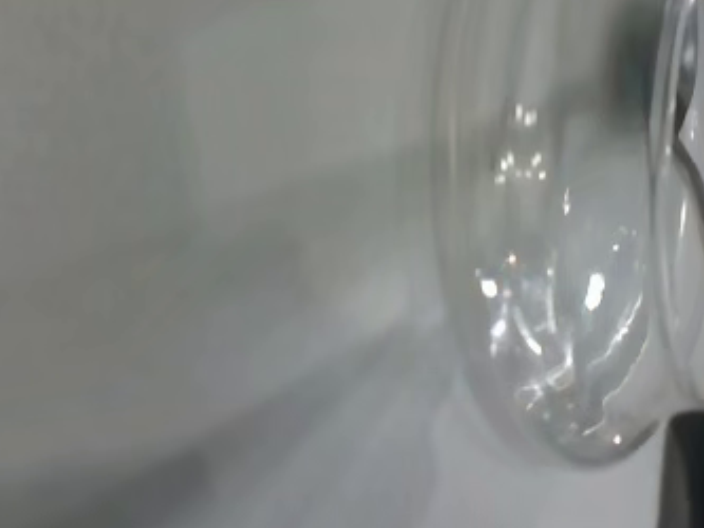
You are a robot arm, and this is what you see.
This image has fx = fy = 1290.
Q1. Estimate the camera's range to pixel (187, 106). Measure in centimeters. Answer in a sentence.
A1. The camera is 12.0 centimetres from pixel (187, 106).

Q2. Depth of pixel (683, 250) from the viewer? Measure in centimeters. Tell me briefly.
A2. Roughly 24.1 centimetres from the viewpoint.

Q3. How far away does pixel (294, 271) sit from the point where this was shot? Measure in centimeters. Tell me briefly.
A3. Roughly 13.6 centimetres.

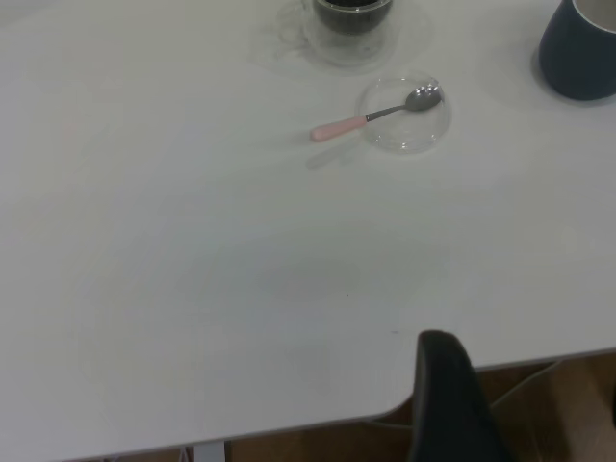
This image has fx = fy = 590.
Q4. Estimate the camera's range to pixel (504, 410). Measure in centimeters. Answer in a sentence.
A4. The camera is 120.3 centimetres from pixel (504, 410).

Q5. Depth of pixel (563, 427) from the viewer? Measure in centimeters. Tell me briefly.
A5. Roughly 118.5 centimetres from the viewpoint.

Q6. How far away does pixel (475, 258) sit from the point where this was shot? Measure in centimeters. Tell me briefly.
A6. Roughly 50.2 centimetres.

